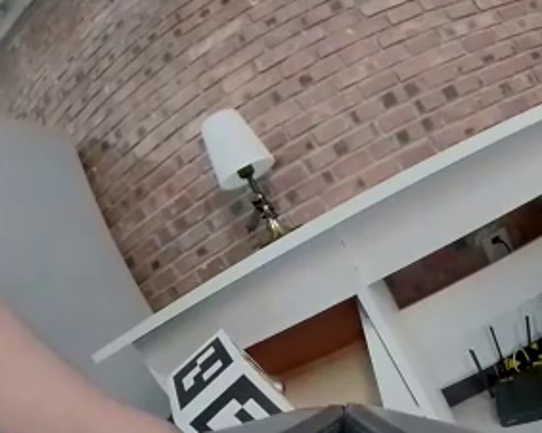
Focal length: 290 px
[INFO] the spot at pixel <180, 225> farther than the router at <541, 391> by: 53.3 cm
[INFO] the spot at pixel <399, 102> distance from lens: 79.3 cm
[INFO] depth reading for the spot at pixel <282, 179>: 89.8 cm
